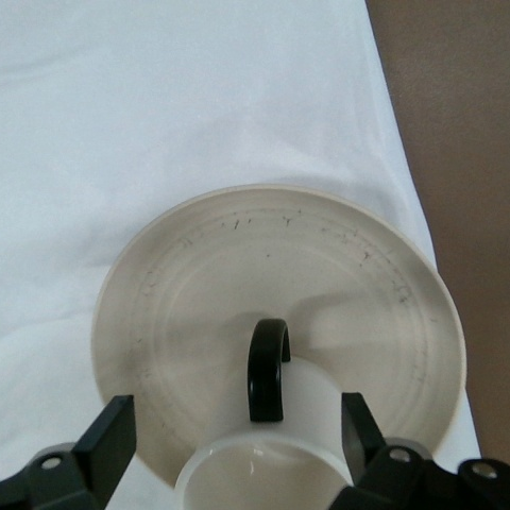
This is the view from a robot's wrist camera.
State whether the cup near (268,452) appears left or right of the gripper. right
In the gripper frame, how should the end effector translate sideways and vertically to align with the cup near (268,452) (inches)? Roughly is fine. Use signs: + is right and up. (1, -3)
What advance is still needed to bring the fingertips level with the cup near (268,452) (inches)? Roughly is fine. 3
